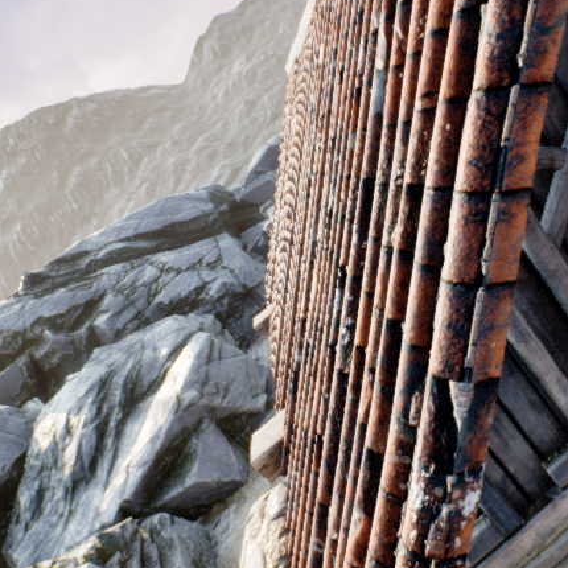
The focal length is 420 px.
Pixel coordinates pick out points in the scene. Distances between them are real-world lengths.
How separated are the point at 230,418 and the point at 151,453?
176 centimetres

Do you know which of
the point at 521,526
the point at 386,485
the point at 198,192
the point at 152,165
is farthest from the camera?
the point at 152,165

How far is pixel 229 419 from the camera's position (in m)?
10.5

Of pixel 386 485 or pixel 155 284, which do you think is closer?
pixel 386 485

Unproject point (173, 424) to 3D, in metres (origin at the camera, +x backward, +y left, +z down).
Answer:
(-9.83, 2.27, 2.91)

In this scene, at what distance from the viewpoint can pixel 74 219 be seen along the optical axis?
80.9m

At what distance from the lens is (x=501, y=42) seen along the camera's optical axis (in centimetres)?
77

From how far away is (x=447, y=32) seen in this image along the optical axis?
107cm

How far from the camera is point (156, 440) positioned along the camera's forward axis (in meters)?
9.81

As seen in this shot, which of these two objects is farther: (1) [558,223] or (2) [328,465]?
(2) [328,465]

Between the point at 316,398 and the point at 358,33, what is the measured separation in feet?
6.47

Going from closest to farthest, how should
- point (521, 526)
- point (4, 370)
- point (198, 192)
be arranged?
1. point (521, 526)
2. point (4, 370)
3. point (198, 192)

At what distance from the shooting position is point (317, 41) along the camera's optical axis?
147 inches

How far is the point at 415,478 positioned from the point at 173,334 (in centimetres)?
1273

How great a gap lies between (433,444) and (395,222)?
2.32 feet

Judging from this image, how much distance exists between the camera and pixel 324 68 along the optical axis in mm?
3264

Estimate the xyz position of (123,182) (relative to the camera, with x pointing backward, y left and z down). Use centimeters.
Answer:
(-8227, 2973, -1956)

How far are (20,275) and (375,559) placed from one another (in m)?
88.0

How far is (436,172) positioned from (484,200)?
0.22 metres

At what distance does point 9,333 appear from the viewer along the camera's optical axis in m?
18.3

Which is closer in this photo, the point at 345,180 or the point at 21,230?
the point at 345,180

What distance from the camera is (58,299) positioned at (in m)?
18.7

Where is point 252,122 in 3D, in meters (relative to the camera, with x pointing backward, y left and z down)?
(-68.22, 4.96, -26.95)
